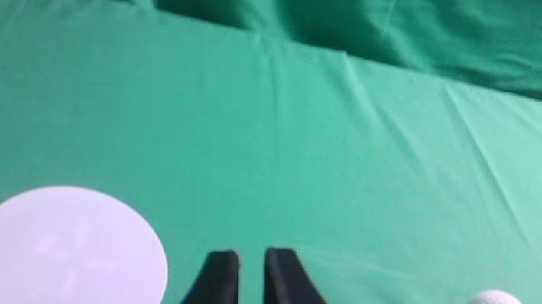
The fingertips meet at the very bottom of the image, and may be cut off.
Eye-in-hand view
The left/right gap between the gripper fingers and the round white plate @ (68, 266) measures 11.3 cm left.
